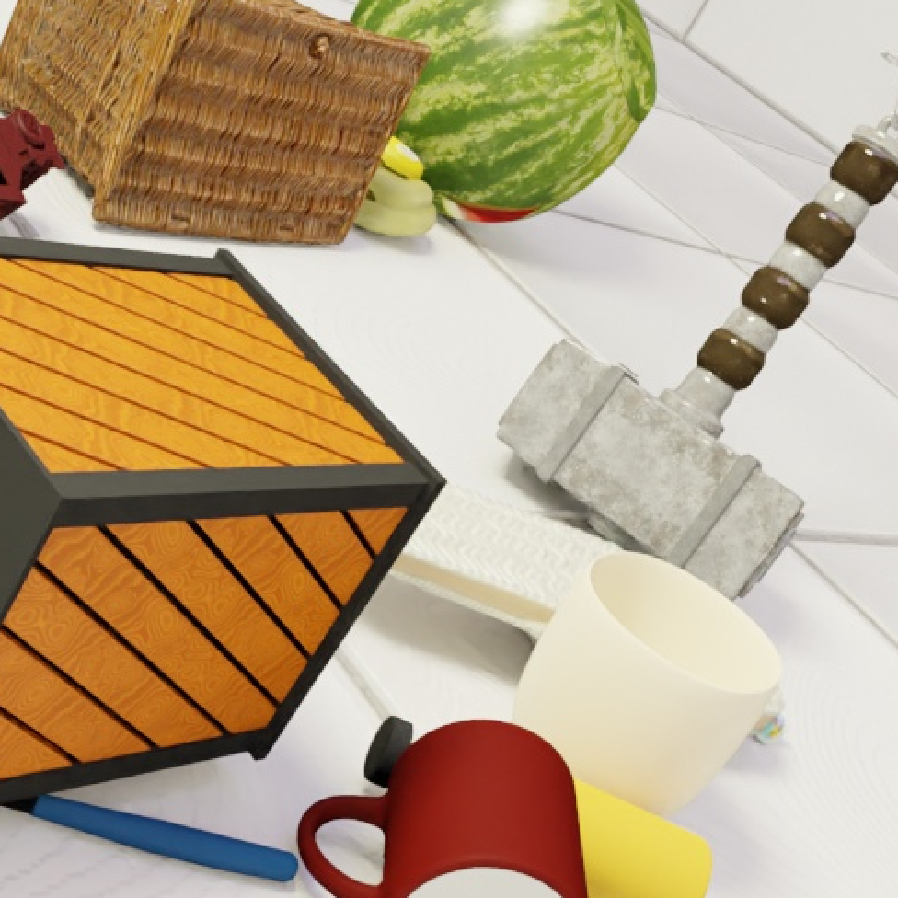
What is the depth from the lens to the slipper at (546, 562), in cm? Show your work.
Edges: (413, 534), (783, 699)
Actual size parallel to the image plane ~ 20.2 cm
Apparent size = sqrt((783 - 413)**2 + (699 - 534)**2) = 405 px
Focal length ~ 1690 px
Depth = focal length * actual size / apparent size = 1690 * 20.2 / 405 = 84.3 cm
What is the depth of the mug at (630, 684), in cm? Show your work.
Edges: (713, 588), (580, 782)
Actual size parallel to the image plane ~ 10.5 cm
Apparent size = sqrt((713 - 580)**2 + (782 - 588)**2) = 235 px
Depth = focal length * actual size / apparent size = 1690 * 10.5 / 235 = 75.5 cm
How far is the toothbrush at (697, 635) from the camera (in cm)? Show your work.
Edges: (602, 558), (782, 732)
Actual size parallel to the image plane ~ 14.0 cm
Apparent size = sqrt((782 - 602)**2 + (732 - 558)**2) = 250 px
Depth = focal length * actual size / apparent size = 1690 * 14.0 / 250 = 94.6 cm
